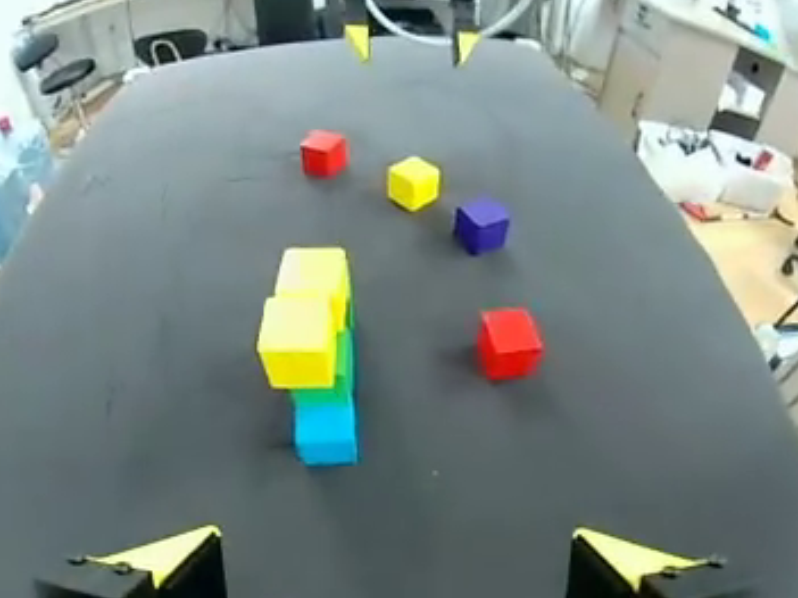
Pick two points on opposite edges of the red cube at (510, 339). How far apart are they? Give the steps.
Physical size ~ 4.2 cm
Edge pixels: (510, 310), (510, 378)
Apparent size = 378 - 310 = 68 px
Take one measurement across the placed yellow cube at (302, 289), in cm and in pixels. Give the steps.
Physical size ~ 3.4 cm
Edge pixels: (276, 289), (348, 289)
Apparent size = 348 - 276 = 72 px
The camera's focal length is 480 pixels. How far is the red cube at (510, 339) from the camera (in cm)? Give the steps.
Distance = focal length * physical size / apparent size = 480 * 4.2 / 68 = 29.6 cm
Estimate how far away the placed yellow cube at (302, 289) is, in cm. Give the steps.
Distance = focal length * physical size / apparent size = 480 * 3.4 / 72 = 22.7 cm
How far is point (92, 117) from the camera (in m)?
2.06
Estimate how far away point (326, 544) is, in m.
0.24
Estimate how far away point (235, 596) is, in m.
0.22
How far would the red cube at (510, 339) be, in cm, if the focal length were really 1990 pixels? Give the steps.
Distance = focal length * physical size / apparent size = 1990 * 4.2 / 68 = 122.9 cm
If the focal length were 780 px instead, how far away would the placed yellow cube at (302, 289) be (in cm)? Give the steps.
Distance = focal length * physical size / apparent size = 780 * 3.4 / 72 = 36.8 cm
